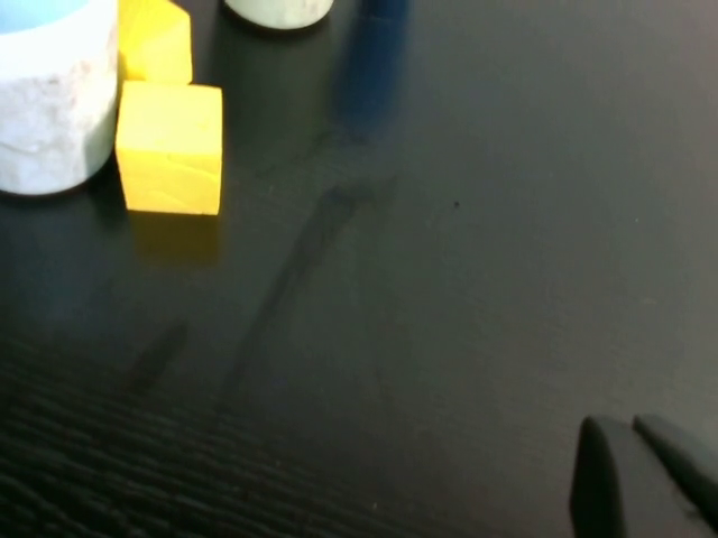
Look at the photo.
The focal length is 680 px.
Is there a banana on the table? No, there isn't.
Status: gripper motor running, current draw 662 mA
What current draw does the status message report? 662 mA
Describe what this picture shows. A dark, smudged tabletop holds yellow blocks beside a white container with a blue inside, with part of another pale round object and a blurry blue shape at the top and dark gripper tips at the lower right.
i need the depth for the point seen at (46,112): The point seen at (46,112) sits 9.6 in from the camera.
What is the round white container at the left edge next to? Yellow blocks
